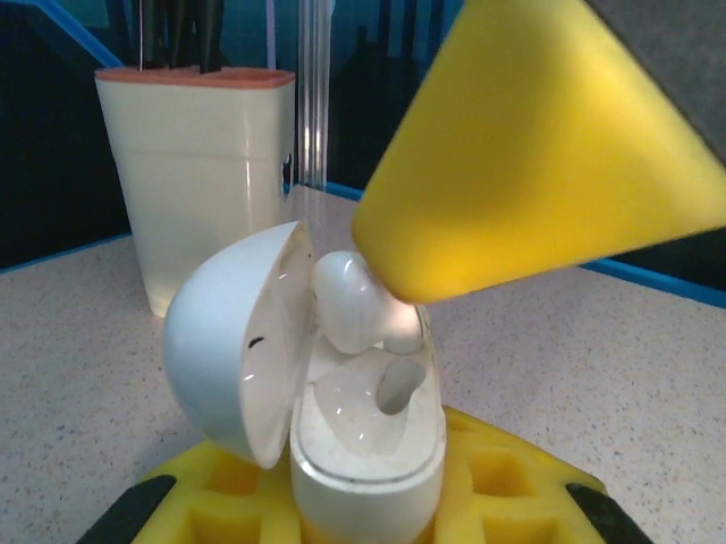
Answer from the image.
Where along the depth axis is the white earbud at (354,297), counting from the camera? Approximately 68 mm
How far back from the lens is the white charging case at (365,465)? Approximately 50 mm
Determine whether the point at (49,277) is located at a distance greater than 940 mm from the camera. Reply YES or NO. NO
How far apart are the white earbud at (354,297) and the white charging case at (365,465) in real space, point to point? Approximately 26 mm
Is the point at (208,409) further back in the scene than the point at (422,355)? Reply YES or NO. NO
